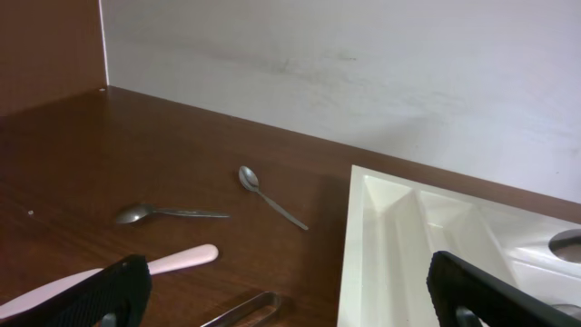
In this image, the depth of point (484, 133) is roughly 53.4 cm.
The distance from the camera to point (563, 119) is 49.3 cm.
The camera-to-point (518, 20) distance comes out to 45.2 cm.
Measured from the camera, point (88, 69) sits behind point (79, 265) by 37.0 cm.
